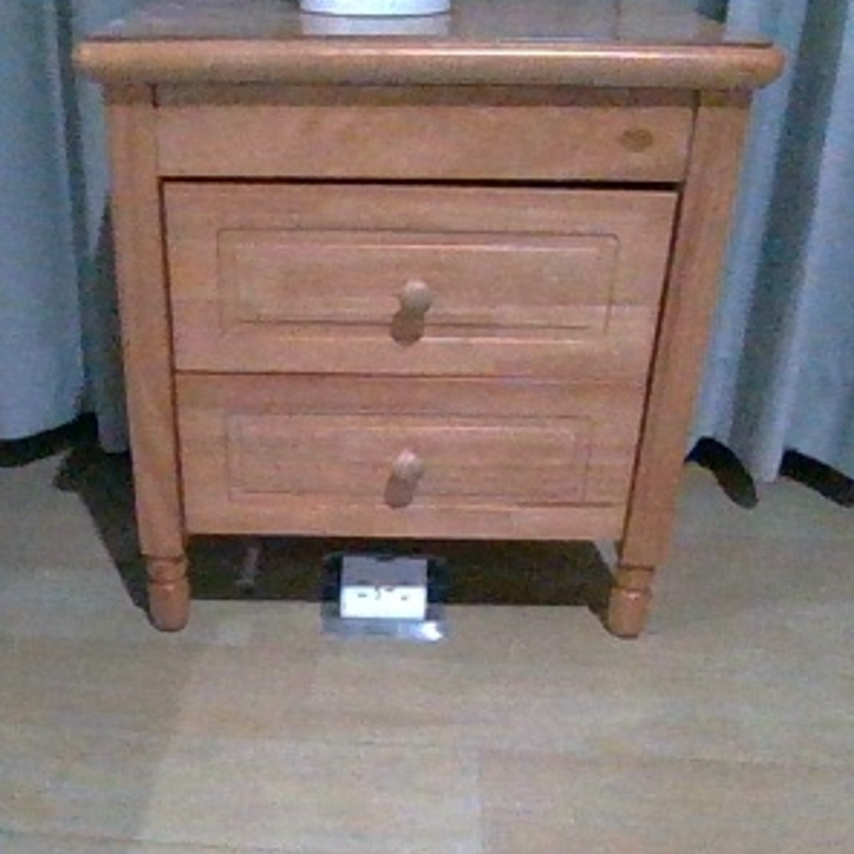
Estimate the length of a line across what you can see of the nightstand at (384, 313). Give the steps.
Actual size ~ 43.9 cm
Opposite edges: (123, 309), (709, 320)
Size in the image = sqrt((709 - 123)**2 + (320 - 309)**2) = 586 px
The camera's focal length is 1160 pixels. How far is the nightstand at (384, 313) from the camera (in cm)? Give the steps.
Depth = focal length * actual size / size in the image = 1160 * 43.9 / 586 = 86.9 cm
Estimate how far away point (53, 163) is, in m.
1.036
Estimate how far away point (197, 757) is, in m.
0.914
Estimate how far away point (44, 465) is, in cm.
133.1
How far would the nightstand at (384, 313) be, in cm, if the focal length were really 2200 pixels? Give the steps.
Depth = focal length * actual size / size in the image = 2200 * 43.9 / 586 = 164.8 cm
